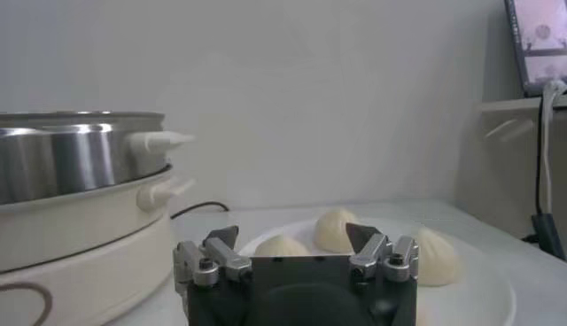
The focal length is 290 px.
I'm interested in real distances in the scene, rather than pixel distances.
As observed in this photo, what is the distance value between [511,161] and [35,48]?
114.3cm

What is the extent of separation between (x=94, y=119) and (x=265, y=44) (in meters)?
0.446

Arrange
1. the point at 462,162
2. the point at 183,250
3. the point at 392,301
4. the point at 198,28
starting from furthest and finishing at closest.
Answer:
the point at 462,162 → the point at 198,28 → the point at 183,250 → the point at 392,301

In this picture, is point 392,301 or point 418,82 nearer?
point 392,301

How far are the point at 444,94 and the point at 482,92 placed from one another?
0.097m

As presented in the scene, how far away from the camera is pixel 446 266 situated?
349mm

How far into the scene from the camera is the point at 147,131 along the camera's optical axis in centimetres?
35.5

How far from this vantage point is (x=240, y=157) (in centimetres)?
69.3

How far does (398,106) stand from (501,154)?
0.305m

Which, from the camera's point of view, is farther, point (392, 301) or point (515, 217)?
point (515, 217)

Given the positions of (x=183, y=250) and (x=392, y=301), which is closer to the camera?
(x=392, y=301)

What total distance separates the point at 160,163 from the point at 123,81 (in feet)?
1.198

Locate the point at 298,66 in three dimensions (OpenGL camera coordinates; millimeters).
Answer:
(26, 226, -666)

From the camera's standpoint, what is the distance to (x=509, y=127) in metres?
0.643

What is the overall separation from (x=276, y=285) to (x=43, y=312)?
0.267 meters

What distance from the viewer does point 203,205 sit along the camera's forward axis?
0.707 meters

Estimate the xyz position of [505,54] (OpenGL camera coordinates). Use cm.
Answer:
(52.5, 26.9, -69.9)

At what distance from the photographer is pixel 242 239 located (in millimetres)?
525

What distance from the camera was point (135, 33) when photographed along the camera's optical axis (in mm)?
629

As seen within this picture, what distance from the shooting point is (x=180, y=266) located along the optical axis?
0.538 feet

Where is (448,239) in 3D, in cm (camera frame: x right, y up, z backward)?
(25.1, -11.3, -45.2)

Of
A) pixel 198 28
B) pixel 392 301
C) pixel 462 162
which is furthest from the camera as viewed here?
pixel 462 162

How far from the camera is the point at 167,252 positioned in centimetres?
39.0
